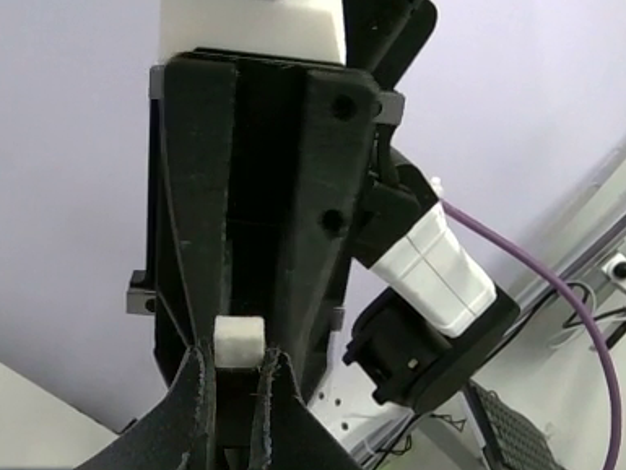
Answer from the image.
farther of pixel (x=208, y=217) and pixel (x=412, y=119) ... Pixel (x=412, y=119).
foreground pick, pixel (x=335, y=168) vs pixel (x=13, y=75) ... Pixel (x=335, y=168).
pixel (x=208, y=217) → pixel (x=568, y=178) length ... 0.858 meters.
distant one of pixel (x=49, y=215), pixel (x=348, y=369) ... Pixel (x=49, y=215).
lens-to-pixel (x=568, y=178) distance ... 0.938 meters.
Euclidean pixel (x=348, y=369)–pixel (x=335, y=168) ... 0.397 meters.
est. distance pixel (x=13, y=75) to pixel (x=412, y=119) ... 0.486 meters.
